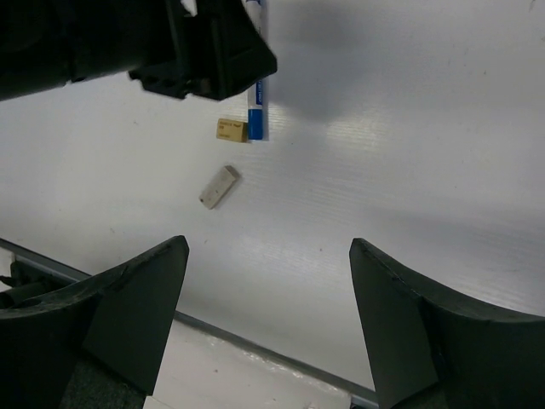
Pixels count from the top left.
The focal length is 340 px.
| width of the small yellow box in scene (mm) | 22 |
